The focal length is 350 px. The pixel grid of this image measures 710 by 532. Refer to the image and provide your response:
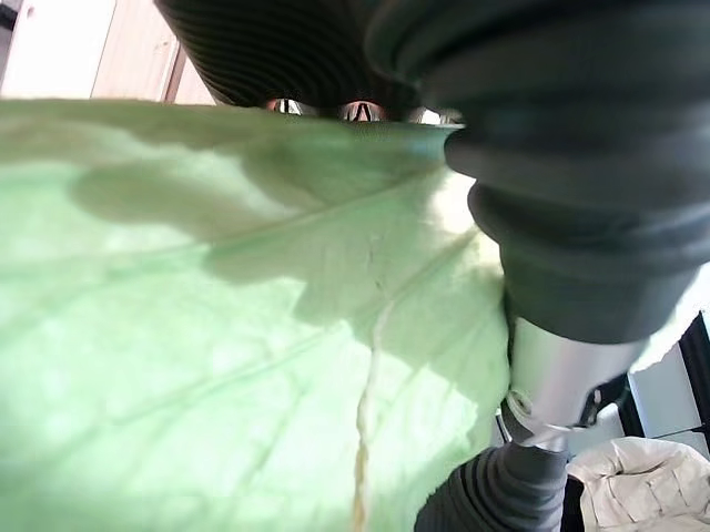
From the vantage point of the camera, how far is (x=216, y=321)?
64 mm

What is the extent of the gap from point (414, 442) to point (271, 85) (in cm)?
8.7

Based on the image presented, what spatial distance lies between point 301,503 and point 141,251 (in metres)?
0.060

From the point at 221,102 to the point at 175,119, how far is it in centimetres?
2.2

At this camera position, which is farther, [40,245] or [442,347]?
[442,347]

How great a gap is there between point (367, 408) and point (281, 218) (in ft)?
0.149

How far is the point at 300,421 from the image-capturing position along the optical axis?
72 millimetres

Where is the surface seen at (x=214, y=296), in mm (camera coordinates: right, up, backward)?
(-27, -2, -64)

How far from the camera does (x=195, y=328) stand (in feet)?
0.207

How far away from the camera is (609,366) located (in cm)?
7.7

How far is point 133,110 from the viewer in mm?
63

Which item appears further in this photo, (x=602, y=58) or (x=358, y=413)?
(x=358, y=413)

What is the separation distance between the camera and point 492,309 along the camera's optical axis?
0.090 metres

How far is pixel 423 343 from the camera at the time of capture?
82mm

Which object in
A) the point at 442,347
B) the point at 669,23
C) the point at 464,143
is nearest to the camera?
the point at 669,23

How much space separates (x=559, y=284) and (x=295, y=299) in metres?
0.053

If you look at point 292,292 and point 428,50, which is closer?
point 428,50

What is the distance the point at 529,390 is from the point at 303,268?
0.066 meters

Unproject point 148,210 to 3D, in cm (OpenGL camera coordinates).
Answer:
(-3.8, 1.4, -6.2)

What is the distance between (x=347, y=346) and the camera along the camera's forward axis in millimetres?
75

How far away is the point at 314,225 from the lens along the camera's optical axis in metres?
0.072

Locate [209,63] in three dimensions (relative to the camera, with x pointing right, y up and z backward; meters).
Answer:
(-0.032, 0.046, -0.072)

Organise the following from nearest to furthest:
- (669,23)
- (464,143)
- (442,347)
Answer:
(669,23), (464,143), (442,347)
